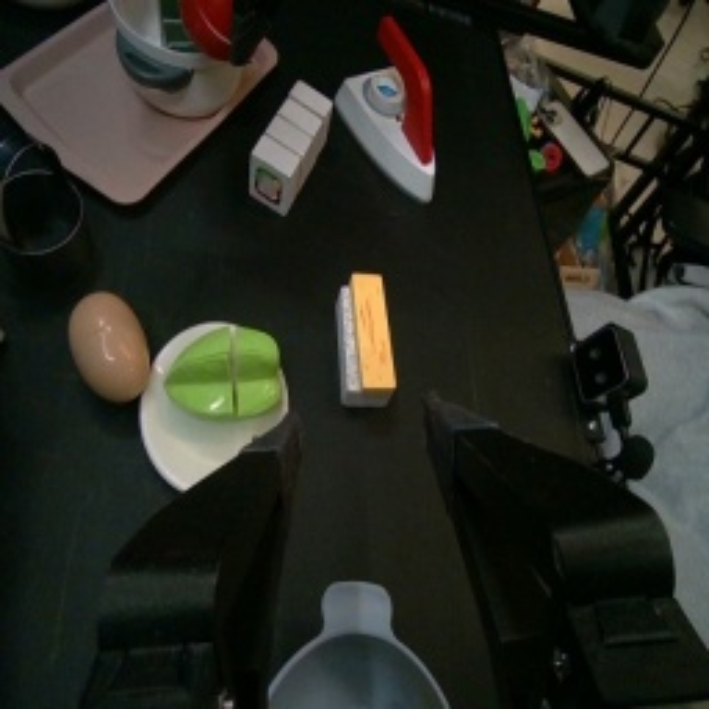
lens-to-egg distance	272 millimeters
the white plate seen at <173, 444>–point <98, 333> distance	71 millimeters
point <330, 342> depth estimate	359 millimeters
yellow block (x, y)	<369, 336>
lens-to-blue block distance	Not in frame
